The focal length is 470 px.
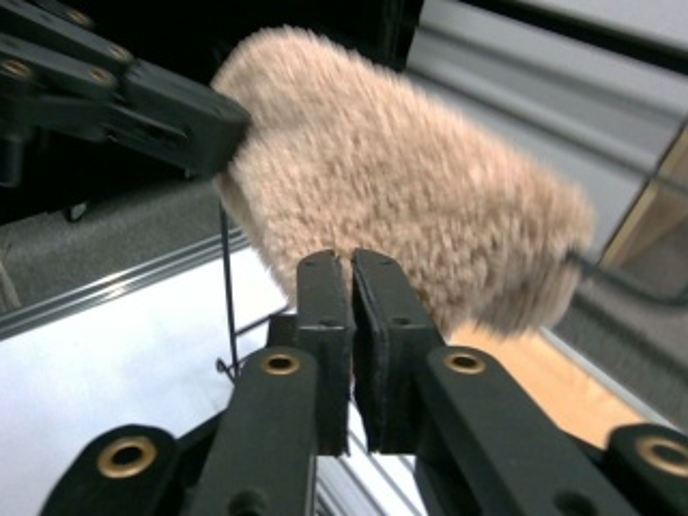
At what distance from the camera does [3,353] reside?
14.17 inches

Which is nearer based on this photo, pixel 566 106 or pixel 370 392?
pixel 370 392

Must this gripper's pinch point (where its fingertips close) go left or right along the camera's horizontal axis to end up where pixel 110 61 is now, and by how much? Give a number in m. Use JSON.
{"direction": "left", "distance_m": 0.078}

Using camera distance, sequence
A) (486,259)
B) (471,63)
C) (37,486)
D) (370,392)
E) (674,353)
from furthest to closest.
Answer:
(471,63) → (674,353) → (37,486) → (486,259) → (370,392)

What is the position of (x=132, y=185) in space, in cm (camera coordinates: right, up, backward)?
(-71.2, 24.2, -150.7)

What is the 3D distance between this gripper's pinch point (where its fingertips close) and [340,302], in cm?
2.7

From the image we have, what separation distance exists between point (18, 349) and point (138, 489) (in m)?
0.41

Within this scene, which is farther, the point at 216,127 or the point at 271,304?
the point at 271,304

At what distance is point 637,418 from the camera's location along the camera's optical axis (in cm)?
41.1

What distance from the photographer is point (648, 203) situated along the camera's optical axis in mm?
1209

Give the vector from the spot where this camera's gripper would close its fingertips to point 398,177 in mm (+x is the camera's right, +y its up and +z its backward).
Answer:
(18, 34, -34)

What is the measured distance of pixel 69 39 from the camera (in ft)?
0.49

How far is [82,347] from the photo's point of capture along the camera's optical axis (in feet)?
1.23

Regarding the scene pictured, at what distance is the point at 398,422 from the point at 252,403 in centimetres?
3.1

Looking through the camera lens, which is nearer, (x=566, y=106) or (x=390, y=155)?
(x=390, y=155)

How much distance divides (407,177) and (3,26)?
5.52 inches

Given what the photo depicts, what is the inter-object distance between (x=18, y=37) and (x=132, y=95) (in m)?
0.05

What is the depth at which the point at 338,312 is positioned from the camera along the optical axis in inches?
3.21

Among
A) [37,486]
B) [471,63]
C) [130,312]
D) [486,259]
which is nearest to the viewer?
[486,259]

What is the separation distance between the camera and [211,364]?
0.38 meters

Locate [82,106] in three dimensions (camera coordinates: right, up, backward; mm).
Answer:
(-79, 46, -134)

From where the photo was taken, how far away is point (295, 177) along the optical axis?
0.503 feet

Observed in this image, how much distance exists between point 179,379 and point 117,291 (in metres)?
1.02

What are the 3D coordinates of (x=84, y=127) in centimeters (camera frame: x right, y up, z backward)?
(-8.1, 4.1, -13.8)

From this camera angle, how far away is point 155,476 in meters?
0.05

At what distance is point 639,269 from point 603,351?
38.0cm

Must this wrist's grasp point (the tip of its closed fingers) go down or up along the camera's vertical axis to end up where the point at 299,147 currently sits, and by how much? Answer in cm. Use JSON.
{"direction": "up", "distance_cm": 4.6}
